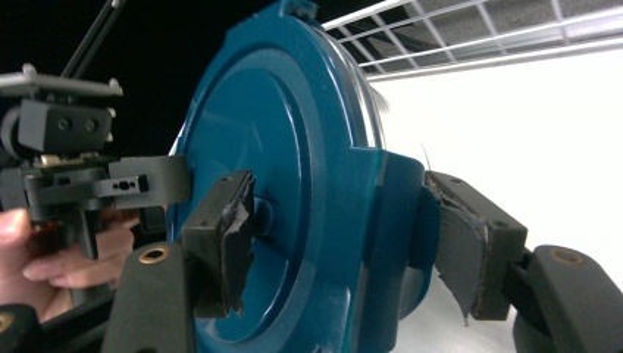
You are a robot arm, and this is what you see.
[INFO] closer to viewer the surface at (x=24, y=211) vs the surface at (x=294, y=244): The surface at (x=294, y=244)
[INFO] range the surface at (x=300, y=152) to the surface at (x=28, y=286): 22.3 cm
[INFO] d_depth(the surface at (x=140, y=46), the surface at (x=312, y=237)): 77.5 cm
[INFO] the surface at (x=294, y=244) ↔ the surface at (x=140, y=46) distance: 97.2 cm
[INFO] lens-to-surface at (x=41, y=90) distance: 19.1 cm
